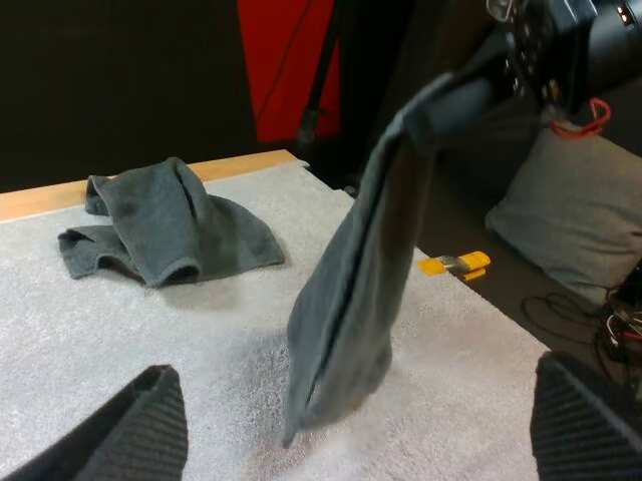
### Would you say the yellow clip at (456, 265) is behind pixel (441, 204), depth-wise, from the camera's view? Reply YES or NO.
NO.

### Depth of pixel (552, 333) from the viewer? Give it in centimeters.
112.9 centimeters.

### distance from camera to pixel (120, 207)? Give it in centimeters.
67.6 centimeters.

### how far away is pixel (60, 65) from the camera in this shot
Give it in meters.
1.184 meters.

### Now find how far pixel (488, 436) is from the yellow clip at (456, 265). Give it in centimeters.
29.7 centimeters.

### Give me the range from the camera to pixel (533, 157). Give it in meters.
1.325 meters.

